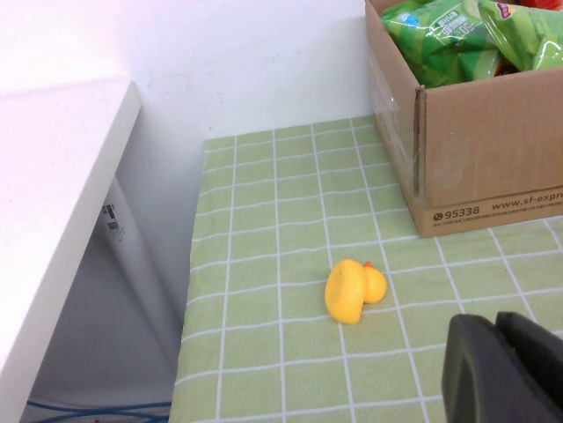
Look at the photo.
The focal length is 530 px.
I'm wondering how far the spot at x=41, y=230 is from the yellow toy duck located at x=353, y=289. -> 27.2 centimeters
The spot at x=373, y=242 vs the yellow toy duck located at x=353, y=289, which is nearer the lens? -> the yellow toy duck located at x=353, y=289
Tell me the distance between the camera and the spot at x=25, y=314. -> 39.2 centimeters
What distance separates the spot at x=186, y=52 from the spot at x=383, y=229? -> 31.4 centimeters
